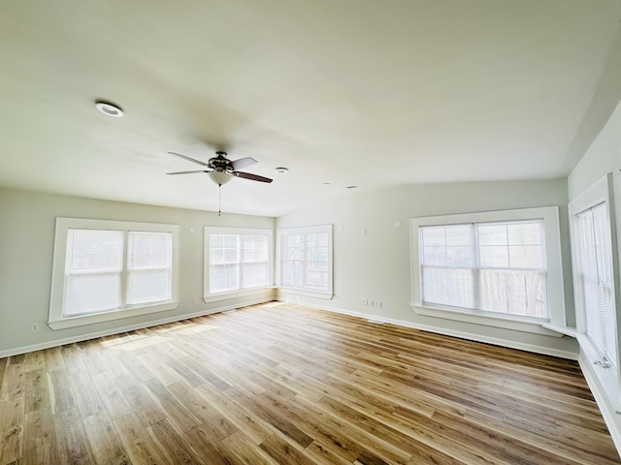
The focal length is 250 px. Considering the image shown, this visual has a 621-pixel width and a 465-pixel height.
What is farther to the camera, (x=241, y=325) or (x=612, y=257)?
(x=241, y=325)

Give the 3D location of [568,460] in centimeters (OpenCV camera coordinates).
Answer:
(184, 163, 180)

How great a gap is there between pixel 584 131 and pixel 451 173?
5.41ft

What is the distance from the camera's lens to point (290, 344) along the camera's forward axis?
13.2 ft

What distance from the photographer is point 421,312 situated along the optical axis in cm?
459

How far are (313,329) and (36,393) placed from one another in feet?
11.8

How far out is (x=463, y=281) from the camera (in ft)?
14.0

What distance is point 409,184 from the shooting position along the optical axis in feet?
15.5

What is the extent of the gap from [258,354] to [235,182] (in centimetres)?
274

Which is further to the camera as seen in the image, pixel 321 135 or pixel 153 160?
pixel 153 160

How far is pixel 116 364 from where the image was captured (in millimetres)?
3373

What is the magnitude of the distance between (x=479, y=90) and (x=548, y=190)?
2.90 m

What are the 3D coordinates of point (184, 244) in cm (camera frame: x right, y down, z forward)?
(-277, 27, 557)

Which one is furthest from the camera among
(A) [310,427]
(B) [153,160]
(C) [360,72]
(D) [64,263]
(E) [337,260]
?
(E) [337,260]

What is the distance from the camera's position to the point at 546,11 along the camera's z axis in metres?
1.11

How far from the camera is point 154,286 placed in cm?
515

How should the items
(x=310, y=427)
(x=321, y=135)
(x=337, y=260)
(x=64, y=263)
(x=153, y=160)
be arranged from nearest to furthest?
(x=310, y=427) < (x=321, y=135) < (x=153, y=160) < (x=64, y=263) < (x=337, y=260)

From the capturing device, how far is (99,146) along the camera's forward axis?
2.70m

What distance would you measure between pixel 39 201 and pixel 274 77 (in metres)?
4.68

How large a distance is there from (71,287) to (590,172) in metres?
7.10

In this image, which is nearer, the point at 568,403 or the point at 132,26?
the point at 132,26

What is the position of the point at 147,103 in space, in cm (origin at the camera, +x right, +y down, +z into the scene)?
(-125, -100, 195)

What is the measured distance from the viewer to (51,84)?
171cm
